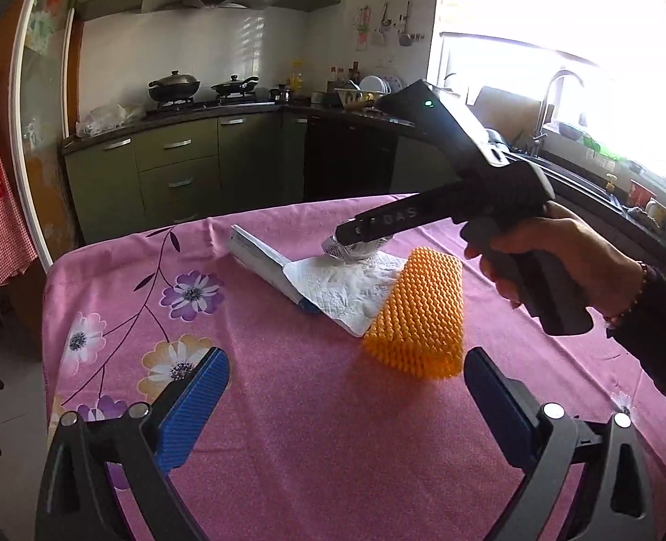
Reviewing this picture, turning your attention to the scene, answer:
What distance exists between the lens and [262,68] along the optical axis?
1.65m

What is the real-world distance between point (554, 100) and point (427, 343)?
1.39 meters

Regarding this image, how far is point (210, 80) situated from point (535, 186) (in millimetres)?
2056

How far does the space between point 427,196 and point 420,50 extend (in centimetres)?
164.0

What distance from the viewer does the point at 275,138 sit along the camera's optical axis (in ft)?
5.08

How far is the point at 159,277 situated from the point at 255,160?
147.9 cm

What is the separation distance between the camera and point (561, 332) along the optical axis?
153mm

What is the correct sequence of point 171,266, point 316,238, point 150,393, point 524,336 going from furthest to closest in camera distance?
point 316,238, point 171,266, point 524,336, point 150,393

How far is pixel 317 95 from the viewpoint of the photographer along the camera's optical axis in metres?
1.70

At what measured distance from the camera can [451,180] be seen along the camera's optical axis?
84.9 centimetres

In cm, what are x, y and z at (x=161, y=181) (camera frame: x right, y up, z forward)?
(-90.8, 46.4, 126.2)

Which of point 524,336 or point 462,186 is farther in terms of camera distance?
point 524,336

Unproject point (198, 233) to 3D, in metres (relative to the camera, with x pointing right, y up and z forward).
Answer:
(-0.148, 0.041, 0.287)

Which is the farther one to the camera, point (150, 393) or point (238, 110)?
point (238, 110)

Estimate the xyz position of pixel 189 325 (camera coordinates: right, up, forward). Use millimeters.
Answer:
(-118, -44, 211)

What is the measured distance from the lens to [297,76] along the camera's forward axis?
1759mm

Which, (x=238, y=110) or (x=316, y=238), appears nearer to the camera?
(x=316, y=238)

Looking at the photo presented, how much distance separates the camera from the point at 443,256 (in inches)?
10.65

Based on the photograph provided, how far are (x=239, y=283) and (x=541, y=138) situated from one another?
1.24 metres

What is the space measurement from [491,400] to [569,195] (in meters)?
0.77

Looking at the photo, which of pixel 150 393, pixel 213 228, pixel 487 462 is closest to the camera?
pixel 487 462

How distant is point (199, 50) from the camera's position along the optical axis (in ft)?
4.32

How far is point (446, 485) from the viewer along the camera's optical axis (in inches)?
4.77
